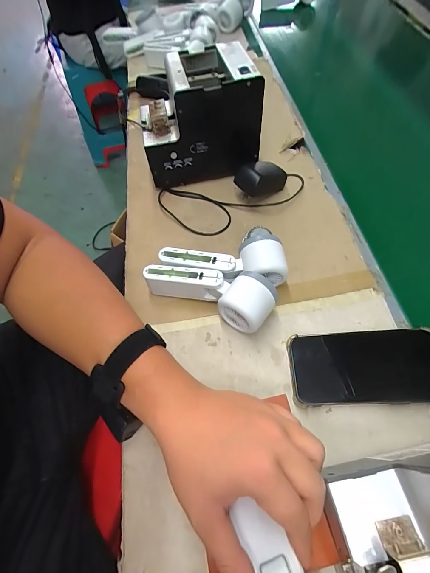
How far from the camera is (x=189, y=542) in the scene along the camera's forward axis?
0.259 m

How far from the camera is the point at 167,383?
0.789ft

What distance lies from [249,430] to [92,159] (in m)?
2.234

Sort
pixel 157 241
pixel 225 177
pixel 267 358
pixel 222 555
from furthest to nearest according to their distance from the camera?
pixel 225 177
pixel 157 241
pixel 267 358
pixel 222 555

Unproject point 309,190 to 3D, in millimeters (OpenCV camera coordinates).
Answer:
(160, -162, 482)

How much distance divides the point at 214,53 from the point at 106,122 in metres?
1.788

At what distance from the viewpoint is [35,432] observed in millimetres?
352

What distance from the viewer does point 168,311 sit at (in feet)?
1.292

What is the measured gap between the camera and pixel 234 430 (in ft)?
0.712

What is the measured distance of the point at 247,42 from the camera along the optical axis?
2.695 feet

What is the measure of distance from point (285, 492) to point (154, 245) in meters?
0.338

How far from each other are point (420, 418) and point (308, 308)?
0.161 metres

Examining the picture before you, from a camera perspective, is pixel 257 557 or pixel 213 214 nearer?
pixel 257 557

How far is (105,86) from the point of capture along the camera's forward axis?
4.993 feet

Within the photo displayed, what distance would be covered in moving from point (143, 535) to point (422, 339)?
0.350 m

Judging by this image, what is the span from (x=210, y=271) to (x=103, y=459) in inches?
14.55

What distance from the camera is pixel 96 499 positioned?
0.442 metres

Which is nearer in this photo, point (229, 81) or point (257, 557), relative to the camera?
point (257, 557)

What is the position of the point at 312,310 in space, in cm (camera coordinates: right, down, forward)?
(12.7, 3.1, 37.3)

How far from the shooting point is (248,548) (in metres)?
0.208

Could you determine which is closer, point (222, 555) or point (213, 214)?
point (222, 555)

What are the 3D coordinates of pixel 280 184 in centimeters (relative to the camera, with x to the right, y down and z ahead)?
(11.0, -17.2, 48.1)

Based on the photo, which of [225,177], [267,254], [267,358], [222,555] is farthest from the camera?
[225,177]
